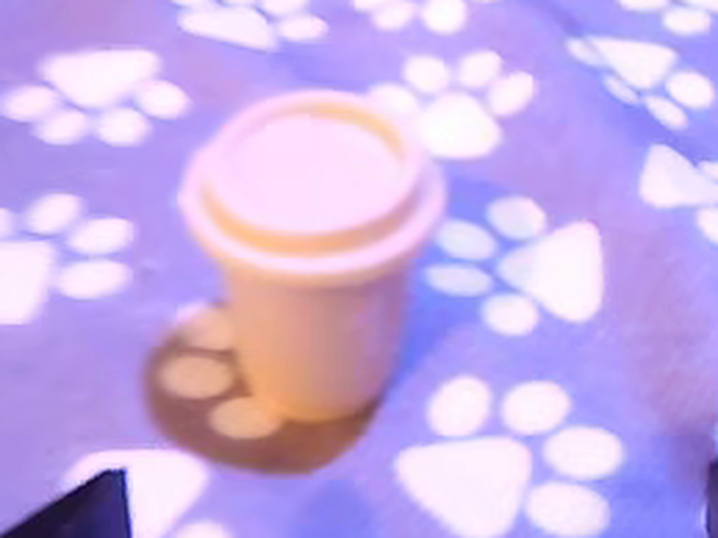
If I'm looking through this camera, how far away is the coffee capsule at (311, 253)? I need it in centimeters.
Around 16.4 cm.
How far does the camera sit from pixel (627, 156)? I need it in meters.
Around 0.230 m.
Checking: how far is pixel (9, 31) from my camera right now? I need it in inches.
Around 10.4 in.
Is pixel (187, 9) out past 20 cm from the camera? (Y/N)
Y.
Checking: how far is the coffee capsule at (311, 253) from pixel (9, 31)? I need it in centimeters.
Around 13.1 cm.
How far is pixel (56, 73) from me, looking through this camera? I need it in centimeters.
Around 25.4 cm.
